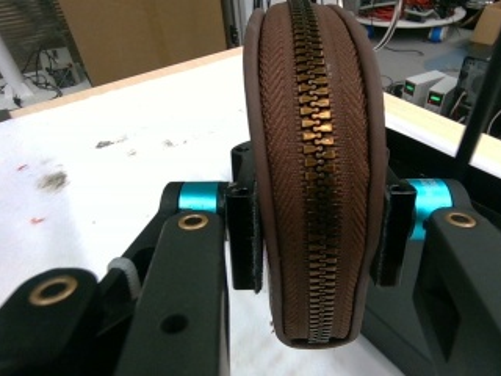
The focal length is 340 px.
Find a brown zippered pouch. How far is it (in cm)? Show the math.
Position in the image: (312, 157)
Endpoints: (257, 179), (387, 165)
Size in the image = sqrt((387 - 257)^2 + (179 - 165)^2) = 131 px
Physical size: about 3.1 cm
Distance from the camera = focal length * physical size / size in the image = 340 * 3.1 / 131 = 8.0 cm
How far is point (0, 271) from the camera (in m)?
0.241
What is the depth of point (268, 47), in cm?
8.2
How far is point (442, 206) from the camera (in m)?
0.088
